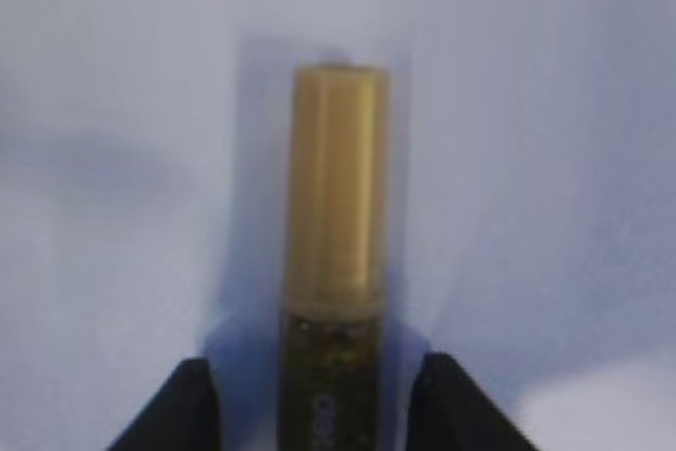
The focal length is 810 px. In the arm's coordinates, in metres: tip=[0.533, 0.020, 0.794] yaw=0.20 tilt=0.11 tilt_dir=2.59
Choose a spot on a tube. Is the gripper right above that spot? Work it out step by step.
Tube: at (330, 341)
Going straight down, the gripper lands at: (308, 379)
Gap right in the image ≈ 0.004 m
Gap up in the image ≈ 0.013 m
Image right, in the arm's axes = (cos(yaw), sin(yaw)) = (cos(0.20), sin(0.20)) = (0.980, 0.199)
Image up, in the arm's axes = (-sin(yaw), cos(yaw)) = (-0.199, 0.980)
Move = gap right · image right + gap up · image up = 0.004 · (0.980, 0.199) + 0.013 · (-0.199, 0.980) = (0.001, 0.014) m
New position = tip + move = (0.533, 0.020) + (0.001, 0.014) = (0.534, 0.034) m
Distance to move = √(0.001² + 0.014²) = 0.014 m
Lined up (within 0.02 m)? 0.014 < 0.02, so yes
